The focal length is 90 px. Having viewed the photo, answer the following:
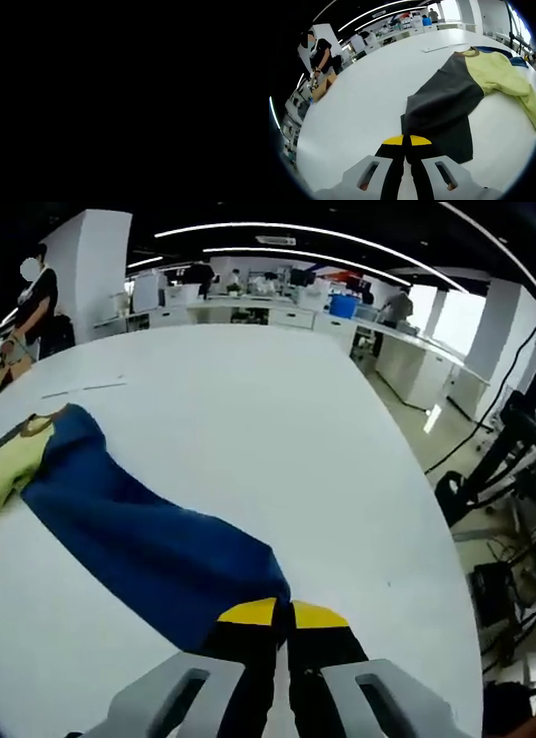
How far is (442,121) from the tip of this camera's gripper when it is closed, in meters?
0.062

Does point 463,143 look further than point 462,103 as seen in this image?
No

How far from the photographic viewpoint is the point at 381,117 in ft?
0.601

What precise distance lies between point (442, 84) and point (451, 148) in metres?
0.136

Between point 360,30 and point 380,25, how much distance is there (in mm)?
1403

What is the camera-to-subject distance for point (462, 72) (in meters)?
0.188

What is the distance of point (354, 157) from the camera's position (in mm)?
132

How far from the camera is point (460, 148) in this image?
94 mm

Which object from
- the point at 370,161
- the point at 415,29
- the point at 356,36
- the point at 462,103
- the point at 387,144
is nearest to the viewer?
the point at 370,161

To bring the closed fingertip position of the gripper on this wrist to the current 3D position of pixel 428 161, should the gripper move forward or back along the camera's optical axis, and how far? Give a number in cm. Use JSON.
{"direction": "back", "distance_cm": 6.8}

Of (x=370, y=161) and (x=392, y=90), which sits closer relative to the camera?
(x=370, y=161)

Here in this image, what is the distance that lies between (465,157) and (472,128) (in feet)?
0.155

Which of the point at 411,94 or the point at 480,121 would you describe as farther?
the point at 411,94

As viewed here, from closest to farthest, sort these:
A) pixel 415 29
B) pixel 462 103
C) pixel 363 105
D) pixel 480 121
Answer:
pixel 480 121
pixel 462 103
pixel 363 105
pixel 415 29

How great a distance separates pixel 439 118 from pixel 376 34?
591.8 centimetres

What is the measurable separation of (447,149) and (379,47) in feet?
7.590

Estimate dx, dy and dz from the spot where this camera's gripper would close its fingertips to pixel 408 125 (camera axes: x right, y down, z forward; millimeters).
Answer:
(6, -9, 6)

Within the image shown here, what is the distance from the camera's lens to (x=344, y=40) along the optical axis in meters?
3.668

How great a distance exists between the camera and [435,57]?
29.1cm

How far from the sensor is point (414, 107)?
5.90 inches

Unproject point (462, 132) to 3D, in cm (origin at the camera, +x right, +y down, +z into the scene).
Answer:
(8.7, 5.1, 10.8)

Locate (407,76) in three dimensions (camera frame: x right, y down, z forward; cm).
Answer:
(0.3, -6.5, 25.5)

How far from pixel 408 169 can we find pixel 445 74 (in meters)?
0.220

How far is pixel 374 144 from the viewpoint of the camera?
144mm

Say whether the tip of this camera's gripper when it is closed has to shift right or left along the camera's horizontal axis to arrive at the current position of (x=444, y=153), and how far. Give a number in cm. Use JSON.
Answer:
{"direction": "right", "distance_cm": 5.6}

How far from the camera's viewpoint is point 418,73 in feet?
0.822

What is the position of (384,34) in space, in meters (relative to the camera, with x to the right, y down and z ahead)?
(-1.289, -3.889, 4.197)
